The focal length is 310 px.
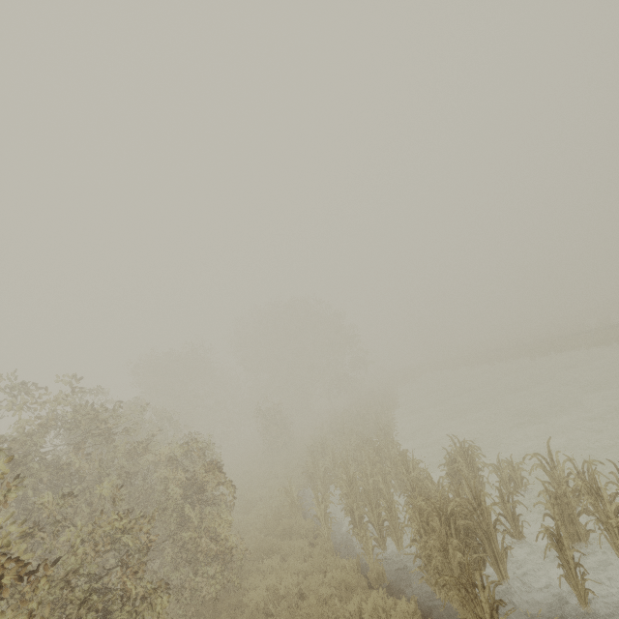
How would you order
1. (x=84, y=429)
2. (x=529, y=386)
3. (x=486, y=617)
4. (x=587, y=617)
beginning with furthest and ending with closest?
1. (x=529, y=386)
2. (x=84, y=429)
3. (x=587, y=617)
4. (x=486, y=617)

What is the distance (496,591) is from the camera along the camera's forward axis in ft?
20.1

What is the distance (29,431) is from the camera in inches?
285

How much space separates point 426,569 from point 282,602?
347 cm

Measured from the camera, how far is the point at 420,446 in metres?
17.5

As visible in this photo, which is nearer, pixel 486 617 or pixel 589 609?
pixel 486 617

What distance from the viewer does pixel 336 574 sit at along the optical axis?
7359 millimetres

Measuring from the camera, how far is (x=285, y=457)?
67.4 ft

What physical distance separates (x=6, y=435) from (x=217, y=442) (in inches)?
999

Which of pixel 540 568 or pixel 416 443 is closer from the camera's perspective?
pixel 540 568

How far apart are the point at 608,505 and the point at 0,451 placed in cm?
978

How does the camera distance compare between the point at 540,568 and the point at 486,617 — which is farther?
the point at 540,568

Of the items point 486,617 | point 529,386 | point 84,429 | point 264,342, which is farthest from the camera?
point 264,342

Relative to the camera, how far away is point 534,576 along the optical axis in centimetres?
627

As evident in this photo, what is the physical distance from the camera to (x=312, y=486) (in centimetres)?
1366

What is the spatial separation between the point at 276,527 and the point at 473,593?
727 centimetres

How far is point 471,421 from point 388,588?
14.7 m

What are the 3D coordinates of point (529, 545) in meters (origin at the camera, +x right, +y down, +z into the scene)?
(5.15, 5.53, 7.24)

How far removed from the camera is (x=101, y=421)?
9094mm
